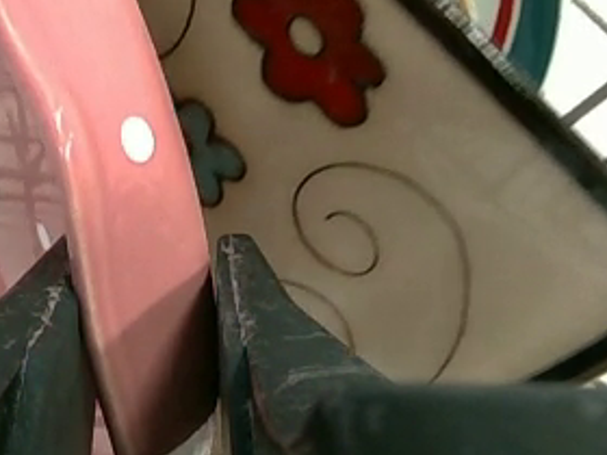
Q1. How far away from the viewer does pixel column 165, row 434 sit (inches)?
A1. 5.1

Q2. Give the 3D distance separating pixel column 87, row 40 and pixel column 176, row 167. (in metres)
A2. 0.022

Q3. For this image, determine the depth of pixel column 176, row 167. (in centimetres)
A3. 12.2

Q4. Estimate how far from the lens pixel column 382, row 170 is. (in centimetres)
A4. 18.6

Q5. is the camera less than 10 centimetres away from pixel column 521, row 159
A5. no

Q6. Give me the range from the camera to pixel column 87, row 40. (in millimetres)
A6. 112

